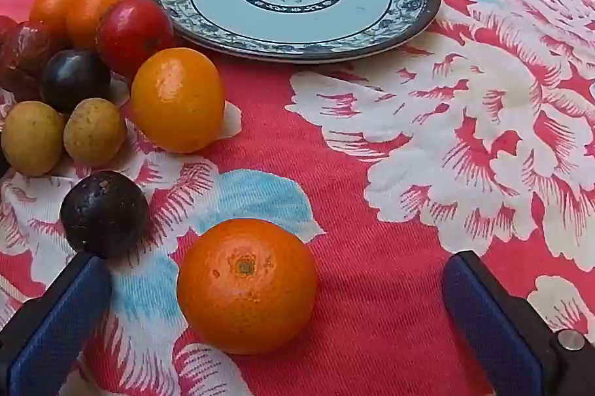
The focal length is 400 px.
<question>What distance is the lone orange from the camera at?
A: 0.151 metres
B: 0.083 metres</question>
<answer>B</answer>
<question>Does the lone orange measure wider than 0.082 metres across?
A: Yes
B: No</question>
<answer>B</answer>
